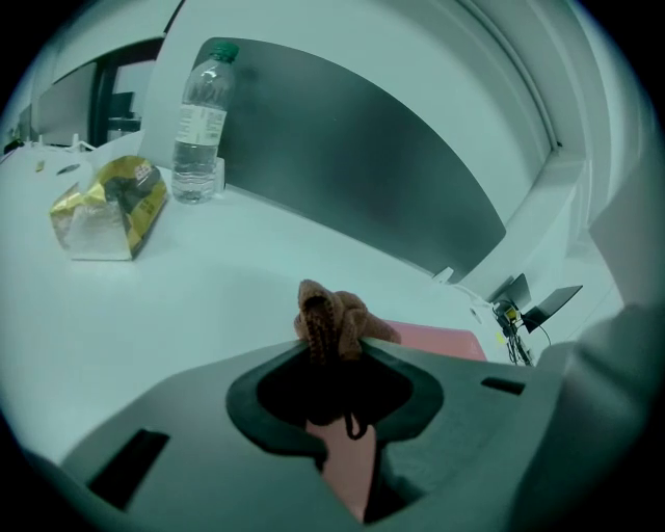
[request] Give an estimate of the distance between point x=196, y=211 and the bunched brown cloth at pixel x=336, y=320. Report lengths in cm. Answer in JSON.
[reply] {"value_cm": 23.4}
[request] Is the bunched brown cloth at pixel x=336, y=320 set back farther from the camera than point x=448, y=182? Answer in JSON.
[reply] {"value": false}
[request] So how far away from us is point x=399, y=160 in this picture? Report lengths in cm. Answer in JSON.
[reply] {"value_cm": 21.7}
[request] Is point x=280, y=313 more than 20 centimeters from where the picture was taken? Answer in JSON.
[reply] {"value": false}
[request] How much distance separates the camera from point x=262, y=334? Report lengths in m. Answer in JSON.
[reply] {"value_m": 0.119}
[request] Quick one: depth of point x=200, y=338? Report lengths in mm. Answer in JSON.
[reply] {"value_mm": 91}
